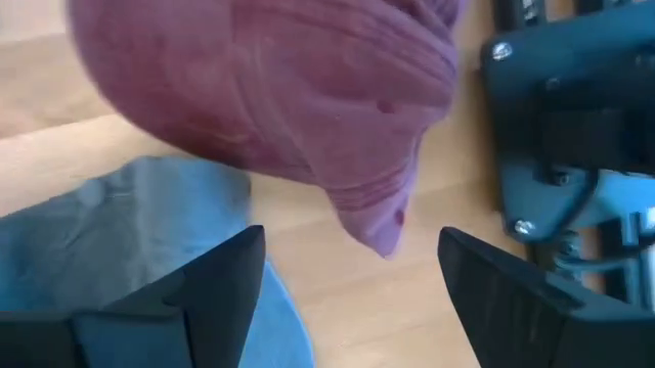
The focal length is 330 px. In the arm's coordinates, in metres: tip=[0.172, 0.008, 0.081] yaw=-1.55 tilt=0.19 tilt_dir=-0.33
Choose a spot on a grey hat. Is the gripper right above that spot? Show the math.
Grey hat: pixel (114, 245)
Spot straight below the gripper: (342, 202)
Offset right in the image ≈ -0.134 m
Offset up in the image ≈ -0.035 m
Image right, in the arm's axes = (cos(yaw), sin(yaw)) = (cos(-1.55), sin(-1.55)) = (0.021, -1.000)
Image up, in the arm's axes = (-sin(yaw), cos(yaw)) = (1.000, 0.021)
Move = offset right × image right + offset up × image up = -0.134 × (0.021, -1.000) + (-0.035) × (1.000, 0.021) = (-0.038, 0.133) m
Target = tip + move = (0.172, 0.008) + (-0.038, 0.133) = (0.134, 0.141) m
Length of the move = √((-0.038)² + 0.133²) = 0.138 m
Lined up (within 0.02 m)? 0.138 ≥ 0.02, so no
